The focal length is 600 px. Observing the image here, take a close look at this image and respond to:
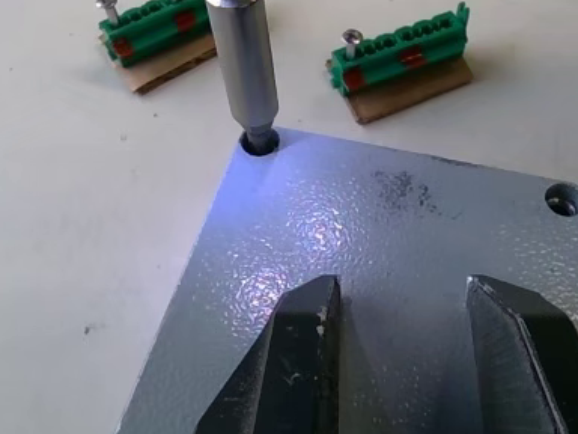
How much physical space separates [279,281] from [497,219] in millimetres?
43

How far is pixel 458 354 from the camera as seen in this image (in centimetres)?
9.4

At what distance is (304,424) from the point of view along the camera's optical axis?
0.204ft

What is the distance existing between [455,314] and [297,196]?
0.122 ft

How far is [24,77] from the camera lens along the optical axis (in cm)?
22.0

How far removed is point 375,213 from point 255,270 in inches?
0.98

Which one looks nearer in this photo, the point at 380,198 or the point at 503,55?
the point at 380,198

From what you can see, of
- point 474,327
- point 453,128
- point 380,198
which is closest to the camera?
point 474,327

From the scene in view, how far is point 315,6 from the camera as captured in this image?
8.91 inches

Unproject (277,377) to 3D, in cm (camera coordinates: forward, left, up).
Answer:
(6.9, 0.1, -1.9)

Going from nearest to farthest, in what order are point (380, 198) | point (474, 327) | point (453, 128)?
1. point (474, 327)
2. point (380, 198)
3. point (453, 128)

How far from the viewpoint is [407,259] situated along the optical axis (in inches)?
4.14

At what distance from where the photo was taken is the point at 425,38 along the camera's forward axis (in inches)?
7.44

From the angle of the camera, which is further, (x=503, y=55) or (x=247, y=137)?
(x=503, y=55)

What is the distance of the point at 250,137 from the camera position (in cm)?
12.2

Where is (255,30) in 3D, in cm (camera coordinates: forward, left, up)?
(10.0, 0.5, 3.0)

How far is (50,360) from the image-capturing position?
0.16 meters

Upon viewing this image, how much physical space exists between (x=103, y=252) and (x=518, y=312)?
13.2 cm

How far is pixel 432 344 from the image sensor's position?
0.313ft

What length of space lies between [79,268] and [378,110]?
0.10m

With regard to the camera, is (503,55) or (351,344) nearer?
(351,344)

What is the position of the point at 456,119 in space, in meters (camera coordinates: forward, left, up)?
(0.193, -0.055, 0.032)
